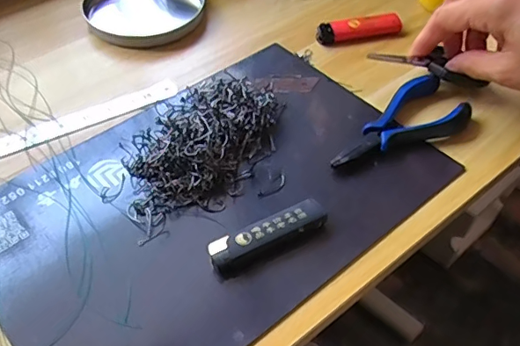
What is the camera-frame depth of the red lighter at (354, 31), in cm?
44.0
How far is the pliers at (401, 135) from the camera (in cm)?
36.2
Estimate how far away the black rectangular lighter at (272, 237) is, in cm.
30.6
